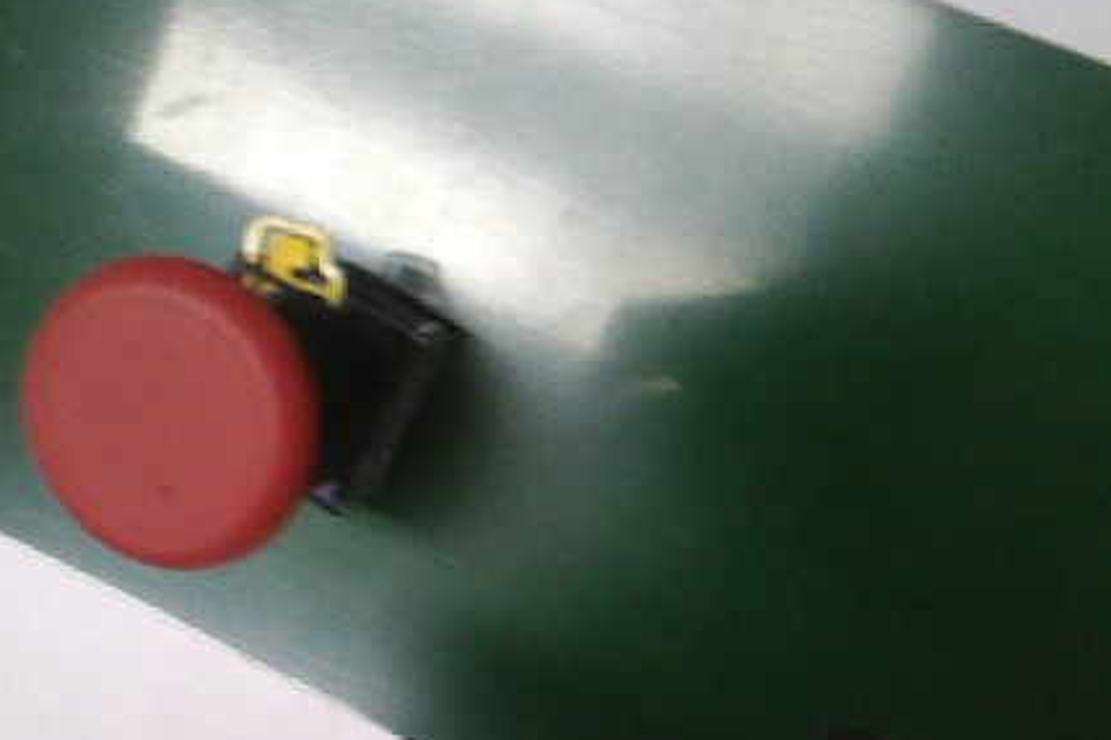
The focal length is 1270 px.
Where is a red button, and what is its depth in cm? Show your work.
Position in the image: (170, 398)
Endpoints: (60, 300), (282, 522)
Size in the image = √((282 - 60)² + (522 - 300)²) = 314 px
True size ≈ 4.3 cm
Distance from the camera = focal length × true size / size in the image = 1270 × 4.3 / 314 = 17.4 cm
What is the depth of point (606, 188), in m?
0.213
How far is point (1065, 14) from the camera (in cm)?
25.0
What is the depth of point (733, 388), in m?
0.212
